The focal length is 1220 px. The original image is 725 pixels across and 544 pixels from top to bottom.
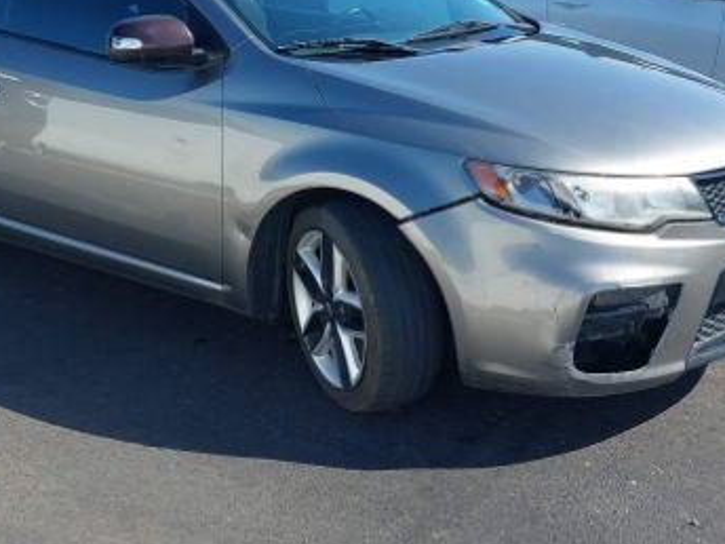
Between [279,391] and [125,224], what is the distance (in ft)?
2.80

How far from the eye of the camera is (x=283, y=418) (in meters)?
3.96

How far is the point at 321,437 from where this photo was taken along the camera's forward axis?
3.83 metres

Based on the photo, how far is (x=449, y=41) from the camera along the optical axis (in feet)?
14.7

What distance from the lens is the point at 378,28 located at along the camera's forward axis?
4.49 m

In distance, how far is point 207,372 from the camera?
4.32m

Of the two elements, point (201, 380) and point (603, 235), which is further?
point (201, 380)

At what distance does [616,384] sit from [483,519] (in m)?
0.60

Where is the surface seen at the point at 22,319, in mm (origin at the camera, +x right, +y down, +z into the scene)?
(-1371, 192, 4825)

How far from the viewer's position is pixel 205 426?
3893mm

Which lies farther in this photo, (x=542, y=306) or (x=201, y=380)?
(x=201, y=380)

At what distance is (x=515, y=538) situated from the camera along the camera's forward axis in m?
3.27

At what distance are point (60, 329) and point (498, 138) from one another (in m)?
2.04

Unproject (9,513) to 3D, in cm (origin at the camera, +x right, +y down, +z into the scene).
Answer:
(-98, 67, 334)

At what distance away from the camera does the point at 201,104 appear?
4.11 m

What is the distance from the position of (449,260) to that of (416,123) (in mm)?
444

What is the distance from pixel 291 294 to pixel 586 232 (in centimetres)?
107

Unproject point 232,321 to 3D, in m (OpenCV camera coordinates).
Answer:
(-0.52, 0.20, 4.83)

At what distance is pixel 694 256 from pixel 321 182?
1125mm

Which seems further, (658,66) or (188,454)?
(658,66)

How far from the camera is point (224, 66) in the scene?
13.4 feet
